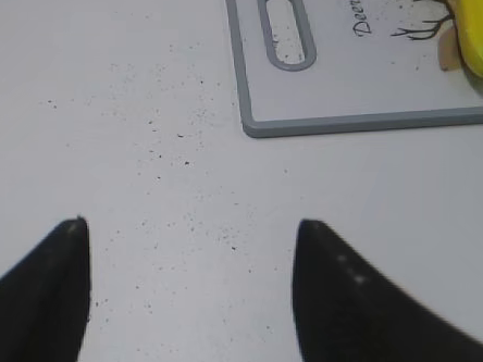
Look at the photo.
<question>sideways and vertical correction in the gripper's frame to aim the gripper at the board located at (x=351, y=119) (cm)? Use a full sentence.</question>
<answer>The gripper should go 12.1 cm to the right and 6.9 cm down.</answer>
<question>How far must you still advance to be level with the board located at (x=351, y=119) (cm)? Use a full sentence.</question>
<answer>To be level with the board located at (x=351, y=119), the gripper must still advance 26.1 cm.</answer>
